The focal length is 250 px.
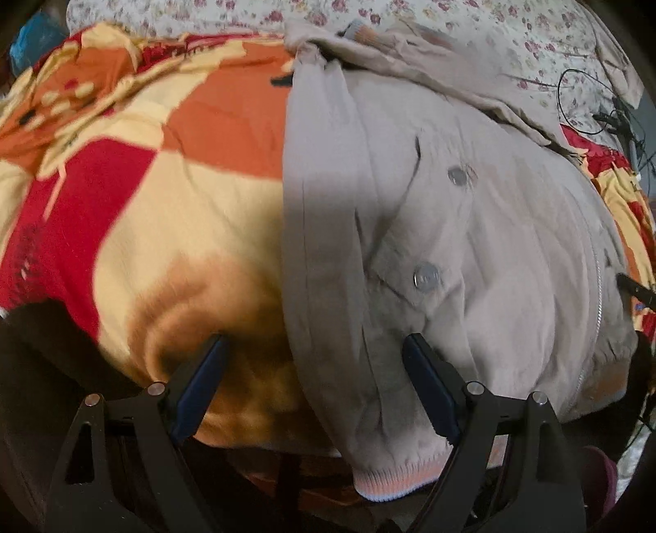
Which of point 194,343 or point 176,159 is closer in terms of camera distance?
point 194,343

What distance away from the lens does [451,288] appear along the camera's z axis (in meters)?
0.11

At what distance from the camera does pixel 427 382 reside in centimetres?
8.2

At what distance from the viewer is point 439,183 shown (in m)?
0.13

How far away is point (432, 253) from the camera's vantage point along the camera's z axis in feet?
0.38

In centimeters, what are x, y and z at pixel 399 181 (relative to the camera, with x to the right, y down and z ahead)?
(4.7, -4.9, 13.1)

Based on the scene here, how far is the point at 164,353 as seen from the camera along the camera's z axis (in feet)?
0.32

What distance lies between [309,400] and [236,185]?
0.11m

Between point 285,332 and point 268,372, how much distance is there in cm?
2.0

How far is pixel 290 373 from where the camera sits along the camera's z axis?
0.10 m

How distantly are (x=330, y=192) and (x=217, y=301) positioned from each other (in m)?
0.07

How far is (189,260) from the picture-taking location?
11.0cm

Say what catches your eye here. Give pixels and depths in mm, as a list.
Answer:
- beige jacket [471, 229]: 126 mm

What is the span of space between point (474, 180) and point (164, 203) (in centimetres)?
19.3

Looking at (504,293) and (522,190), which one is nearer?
(504,293)

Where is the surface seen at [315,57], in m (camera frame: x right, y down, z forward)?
(0.000, -0.179, 0.159)

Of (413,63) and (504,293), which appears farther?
(413,63)

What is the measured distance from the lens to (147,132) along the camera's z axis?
13.6 cm
